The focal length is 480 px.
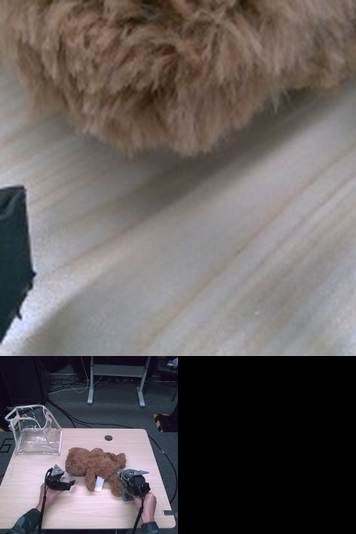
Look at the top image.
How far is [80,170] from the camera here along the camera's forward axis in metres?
0.14

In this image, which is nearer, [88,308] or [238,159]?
[88,308]

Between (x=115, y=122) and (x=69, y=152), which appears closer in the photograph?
(x=115, y=122)

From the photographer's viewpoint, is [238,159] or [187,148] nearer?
[187,148]

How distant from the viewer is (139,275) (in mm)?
119

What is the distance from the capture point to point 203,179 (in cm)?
13.9

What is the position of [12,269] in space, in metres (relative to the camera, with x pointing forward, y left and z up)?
(0.083, 0.029, -0.016)

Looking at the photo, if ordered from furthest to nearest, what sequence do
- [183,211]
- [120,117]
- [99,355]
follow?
[183,211] > [99,355] > [120,117]

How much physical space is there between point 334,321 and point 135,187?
6.3cm

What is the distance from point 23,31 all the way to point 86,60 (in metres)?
0.01

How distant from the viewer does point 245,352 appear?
11.0cm

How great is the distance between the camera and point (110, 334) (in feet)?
0.36

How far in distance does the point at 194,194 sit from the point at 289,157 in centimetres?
3.3

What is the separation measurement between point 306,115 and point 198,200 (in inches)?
2.03

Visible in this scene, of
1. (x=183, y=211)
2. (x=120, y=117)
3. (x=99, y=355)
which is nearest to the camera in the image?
(x=120, y=117)

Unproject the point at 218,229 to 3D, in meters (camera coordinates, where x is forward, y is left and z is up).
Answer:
(0.129, -0.011, -0.014)

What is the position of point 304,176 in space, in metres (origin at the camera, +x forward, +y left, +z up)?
(0.143, -0.037, 0.000)

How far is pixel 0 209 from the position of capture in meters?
0.08

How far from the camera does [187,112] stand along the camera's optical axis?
0.09 m

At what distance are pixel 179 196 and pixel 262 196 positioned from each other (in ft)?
0.08

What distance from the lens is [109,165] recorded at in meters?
0.14

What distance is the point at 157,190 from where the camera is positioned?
135 mm
